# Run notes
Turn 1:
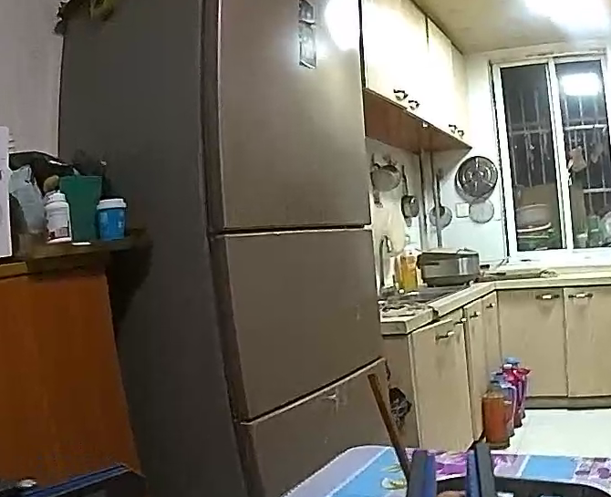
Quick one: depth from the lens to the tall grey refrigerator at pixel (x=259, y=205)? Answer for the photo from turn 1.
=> Estimated at 1.106 m.
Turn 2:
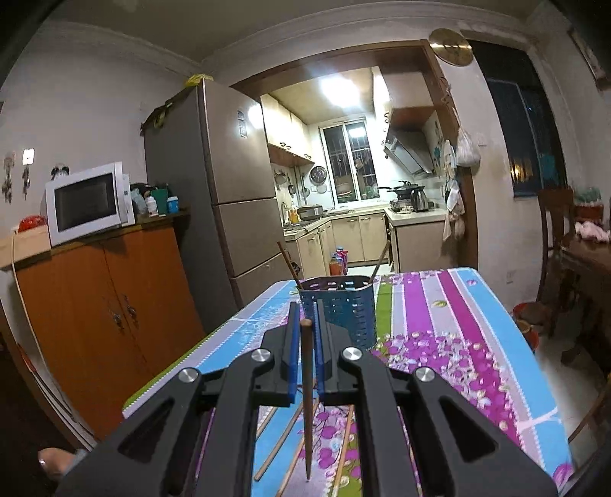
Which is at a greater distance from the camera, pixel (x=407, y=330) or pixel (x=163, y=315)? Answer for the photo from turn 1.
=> Pixel (x=407, y=330), by depth.
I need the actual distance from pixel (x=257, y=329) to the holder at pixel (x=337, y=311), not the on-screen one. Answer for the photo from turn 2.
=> roughly 0.284 m
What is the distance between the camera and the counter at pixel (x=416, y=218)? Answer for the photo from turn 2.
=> The camera is 1.641 m from the counter at pixel (x=416, y=218).
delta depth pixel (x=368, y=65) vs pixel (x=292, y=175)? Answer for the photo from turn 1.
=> 0.900 m more distance.
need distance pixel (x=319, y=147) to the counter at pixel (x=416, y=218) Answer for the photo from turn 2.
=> Looks like 2.478 m.
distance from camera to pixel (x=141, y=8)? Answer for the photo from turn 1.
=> Depth: 1.181 m.
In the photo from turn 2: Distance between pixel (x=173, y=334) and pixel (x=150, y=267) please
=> It comes to 0.331 m.
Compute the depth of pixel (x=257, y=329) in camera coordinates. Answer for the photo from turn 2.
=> The depth is 0.612 m.
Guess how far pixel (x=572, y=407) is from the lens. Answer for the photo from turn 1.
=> 2.877 m.
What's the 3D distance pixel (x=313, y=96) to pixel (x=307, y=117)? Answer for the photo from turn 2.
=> Roughly 0.713 m.
